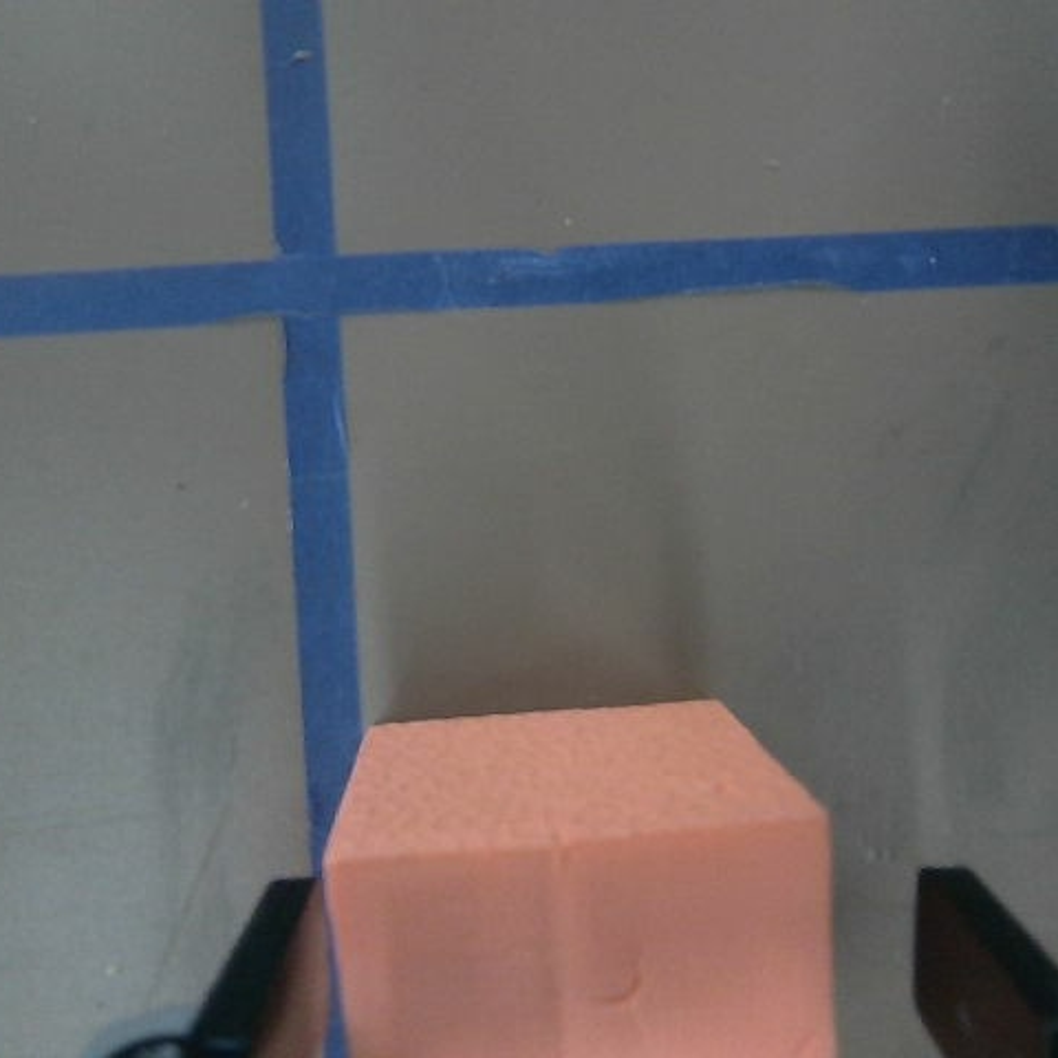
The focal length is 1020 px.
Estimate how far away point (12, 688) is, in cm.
17.1
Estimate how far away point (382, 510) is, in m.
0.172
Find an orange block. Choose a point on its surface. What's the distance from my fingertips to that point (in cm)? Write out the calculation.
Where the fingertips would meet: at (613, 901), depth ~ 16.0 cm
Orange block: at (585, 882), depth ~ 11.6 cm
Ahead = object depth - fingertip depth = 11.6 - 16.0 = -4.4 cm
Right of the fingertips ~ -0.7 cm
Down from the fingertips ~ -1.8 cm
Straight-line distance = sqrt(ahead**2 + right**2 + down**2) = sqrt((-4.4)**2 + (-0.7)**2 + (-1.8)**2) = 4.8 cm
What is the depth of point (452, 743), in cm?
15.9
